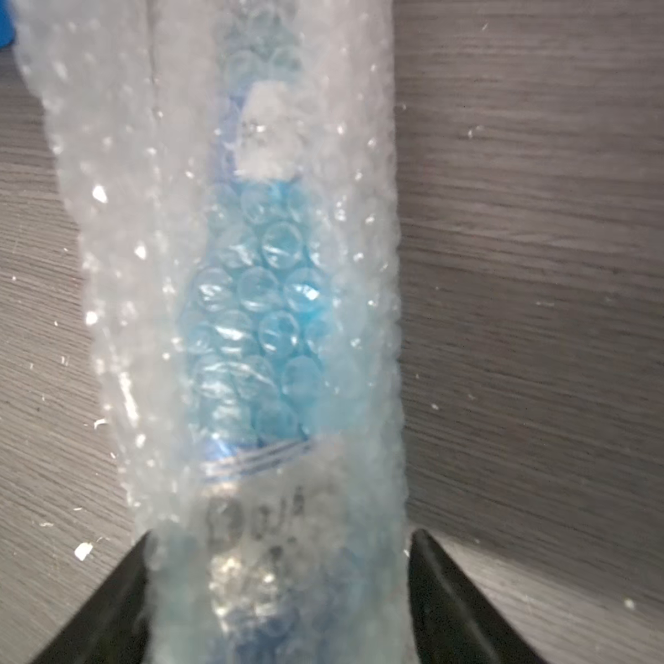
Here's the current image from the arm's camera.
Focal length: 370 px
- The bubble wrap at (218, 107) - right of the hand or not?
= no
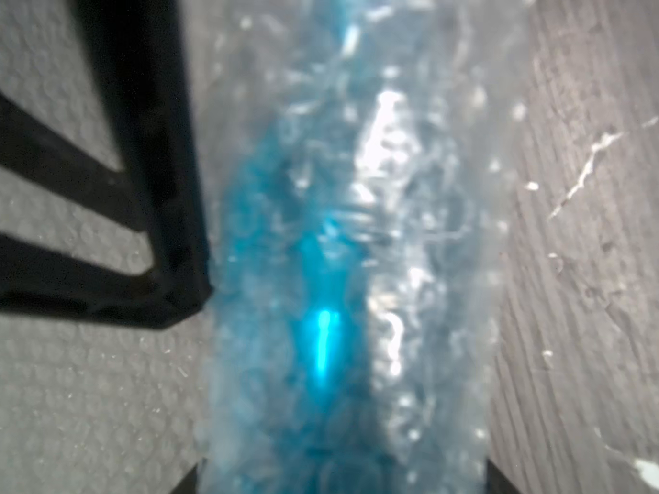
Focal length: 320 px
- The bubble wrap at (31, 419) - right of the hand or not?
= no
